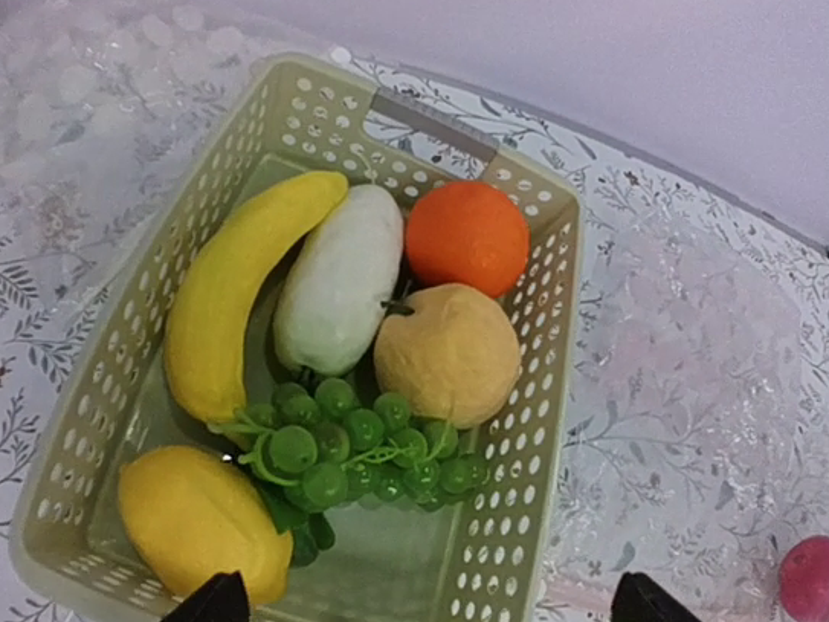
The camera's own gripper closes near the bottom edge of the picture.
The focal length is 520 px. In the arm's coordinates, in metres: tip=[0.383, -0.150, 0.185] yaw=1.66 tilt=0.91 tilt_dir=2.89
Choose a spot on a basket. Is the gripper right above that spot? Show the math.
Basket: at (411, 615)
Where the gripper would land: (299, 566)
Gap right in the image ~ 0.063 m
Gap up in the image ~ -0.027 m
Image right, in the arm's axes = (cos(yaw), sin(yaw)) = (cos(1.66), sin(1.66)) = (-0.089, 0.996)
Image up, in the arm's axes = (-sin(yaw), cos(yaw)) = (-0.996, -0.089)
Move = gap right * image right + gap up * image up = 0.063 * (-0.089, 0.996) + (-0.027) * (-0.996, -0.089) = (0.021, 0.065) m
Target = tip + move = (0.383, -0.150) + (0.021, 0.065) = (0.404, -0.085) m
Distance to move = sqrt(0.021**2 + 0.065**2) = 0.068 m
Lined up (within 0.02 m)? 0.068 >= 0.02, so no
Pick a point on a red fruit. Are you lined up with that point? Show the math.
Red fruit: at (822, 569)
Where the gripper would land: (299, 566)
Gap right in the image ~ 0.396 m
Gap up in the image ~ -0.040 m
Image right, in the arm's axes = (cos(yaw), sin(yaw)) = (cos(1.66), sin(1.66)) = (-0.089, 0.996)
Image up, in the arm's axes = (-sin(yaw), cos(yaw)) = (-0.996, -0.089)
Move = gap right * image right + gap up * image up = 0.396 * (-0.089, 0.996) + (-0.040) * (-0.996, -0.089) = (0.005, 0.398) m
Target = tip + move = (0.383, -0.150) + (0.005, 0.398) = (0.388, 0.248) m
Distance to move = sqrt(0.005**2 + 0.398**2) = 0.398 m
Lined up (within 0.02 m)? 0.398 >= 0.02, so no
